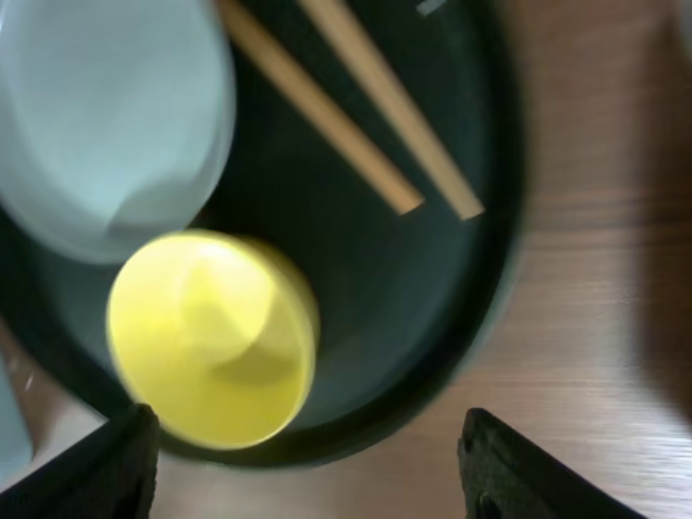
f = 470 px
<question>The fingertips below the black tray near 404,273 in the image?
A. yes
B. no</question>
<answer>A</answer>
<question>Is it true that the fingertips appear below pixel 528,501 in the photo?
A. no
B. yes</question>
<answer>A</answer>
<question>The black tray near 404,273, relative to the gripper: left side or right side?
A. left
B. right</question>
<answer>B</answer>
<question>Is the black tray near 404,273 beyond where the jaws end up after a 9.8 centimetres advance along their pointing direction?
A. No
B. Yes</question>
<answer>B</answer>
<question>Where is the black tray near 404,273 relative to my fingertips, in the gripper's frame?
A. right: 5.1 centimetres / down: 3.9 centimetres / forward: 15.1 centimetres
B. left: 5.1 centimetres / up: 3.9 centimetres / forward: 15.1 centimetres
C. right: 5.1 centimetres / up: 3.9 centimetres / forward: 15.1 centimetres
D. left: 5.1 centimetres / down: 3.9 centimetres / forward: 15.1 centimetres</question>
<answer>A</answer>
